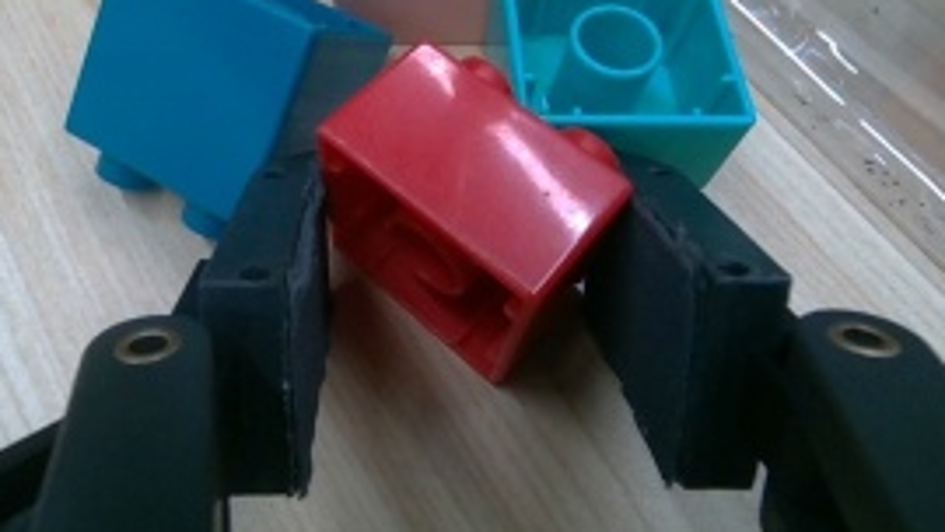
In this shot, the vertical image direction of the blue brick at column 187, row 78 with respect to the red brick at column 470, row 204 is up.
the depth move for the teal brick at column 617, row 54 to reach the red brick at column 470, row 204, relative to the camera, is closer
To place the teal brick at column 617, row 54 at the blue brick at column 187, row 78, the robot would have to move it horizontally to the left in the image.
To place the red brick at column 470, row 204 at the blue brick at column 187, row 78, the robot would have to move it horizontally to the left in the image.
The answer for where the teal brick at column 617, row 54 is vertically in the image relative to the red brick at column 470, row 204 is up.
